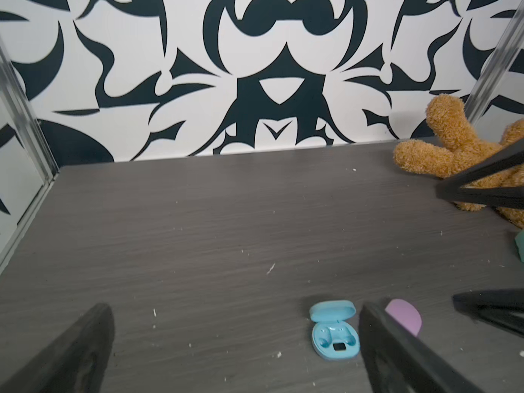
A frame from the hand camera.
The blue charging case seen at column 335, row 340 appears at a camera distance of 32.3 cm.
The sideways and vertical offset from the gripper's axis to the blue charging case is 13.4 cm right and 23.4 cm down.
